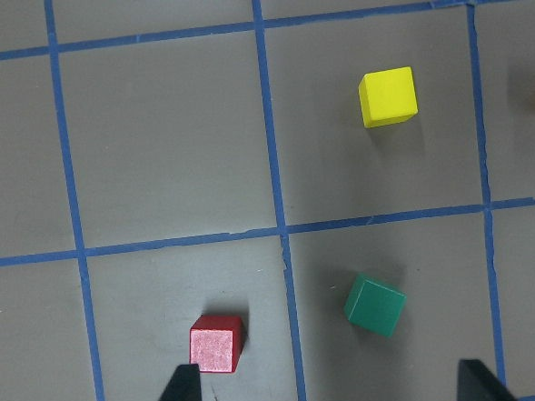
(1) Please report the distance between the fingertips and the red block at (x=216, y=338). In centimeters, please. Answer in a sentence.
Solution: The red block at (x=216, y=338) is 31.0 centimeters away.
